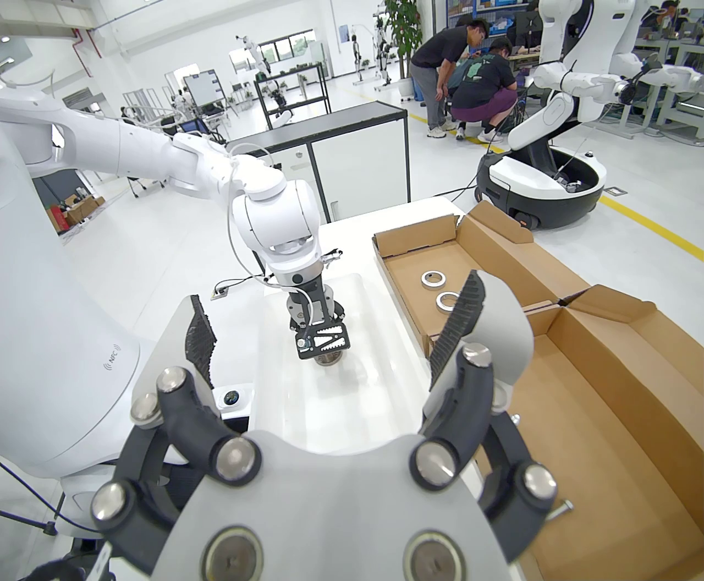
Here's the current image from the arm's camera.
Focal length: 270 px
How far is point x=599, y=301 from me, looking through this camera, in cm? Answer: It's about 38 cm away.
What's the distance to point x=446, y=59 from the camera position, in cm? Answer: Around 280 cm.
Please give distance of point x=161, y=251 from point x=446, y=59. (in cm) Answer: About 361 cm apart.
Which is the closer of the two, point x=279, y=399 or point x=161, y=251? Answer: Going with point x=279, y=399.
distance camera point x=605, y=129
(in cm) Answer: It's about 264 cm away.
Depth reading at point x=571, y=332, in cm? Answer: That's 38 cm.
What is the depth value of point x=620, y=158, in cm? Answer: Roughly 212 cm from the viewpoint.
